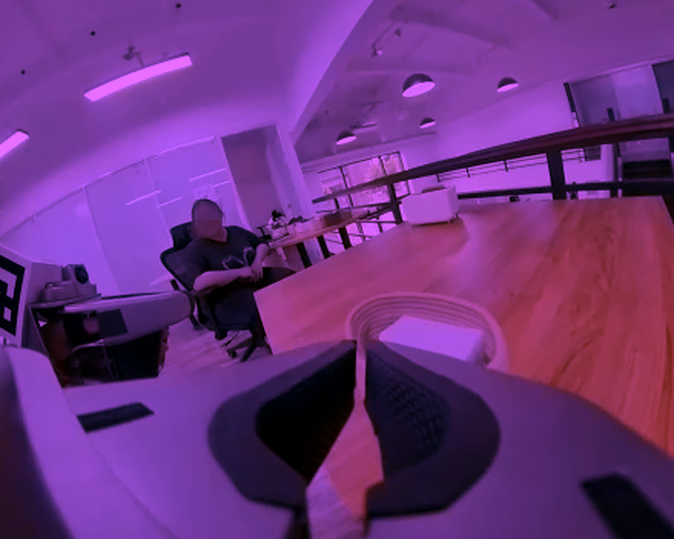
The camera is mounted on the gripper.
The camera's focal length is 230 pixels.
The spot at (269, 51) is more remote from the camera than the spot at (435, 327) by 7.8 feet.
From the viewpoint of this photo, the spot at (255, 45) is 7.9 feet away.
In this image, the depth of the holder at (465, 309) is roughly 0.8 feet.
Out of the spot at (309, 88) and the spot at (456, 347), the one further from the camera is the spot at (309, 88).
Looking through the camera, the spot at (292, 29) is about 6.2 feet away.
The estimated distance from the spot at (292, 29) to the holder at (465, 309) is 11.1 feet.
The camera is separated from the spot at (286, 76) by 8.7 feet.
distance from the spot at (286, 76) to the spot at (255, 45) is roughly 2.4 feet
